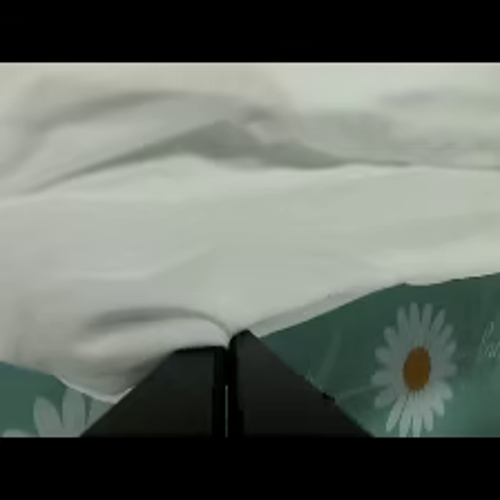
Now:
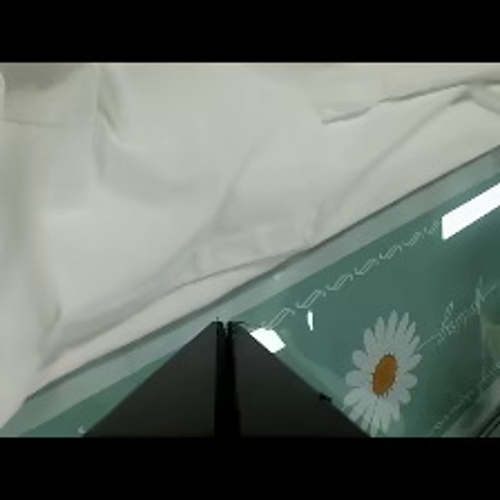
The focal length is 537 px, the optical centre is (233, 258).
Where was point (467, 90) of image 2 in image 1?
out of view
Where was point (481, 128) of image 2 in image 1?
out of view
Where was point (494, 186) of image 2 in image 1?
out of view
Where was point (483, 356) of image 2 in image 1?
out of view
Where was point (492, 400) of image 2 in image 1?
out of view
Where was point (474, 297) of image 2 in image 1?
out of view
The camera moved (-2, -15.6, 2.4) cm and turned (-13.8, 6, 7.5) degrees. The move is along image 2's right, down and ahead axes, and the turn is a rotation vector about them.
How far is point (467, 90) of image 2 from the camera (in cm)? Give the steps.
In image 1: out of view, so can't triangulate
Depth by eye ≈ 48.6 cm
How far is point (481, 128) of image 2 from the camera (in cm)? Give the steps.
In image 1: out of view, so can't triangulate
Depth by eye ≈ 51.4 cm
